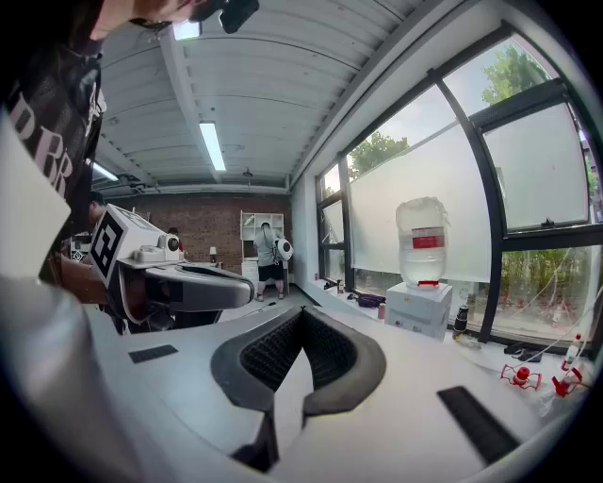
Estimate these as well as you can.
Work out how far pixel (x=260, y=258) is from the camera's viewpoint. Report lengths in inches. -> Around 108.7 in
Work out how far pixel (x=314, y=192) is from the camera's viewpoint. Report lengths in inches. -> Around 119.1 in
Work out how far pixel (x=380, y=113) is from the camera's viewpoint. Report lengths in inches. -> Around 50.3 in
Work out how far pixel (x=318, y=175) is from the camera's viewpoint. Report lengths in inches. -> Around 116.5 in
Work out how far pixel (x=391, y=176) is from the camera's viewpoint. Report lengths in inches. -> Around 53.6 in
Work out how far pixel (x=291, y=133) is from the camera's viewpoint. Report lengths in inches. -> Around 80.3 in
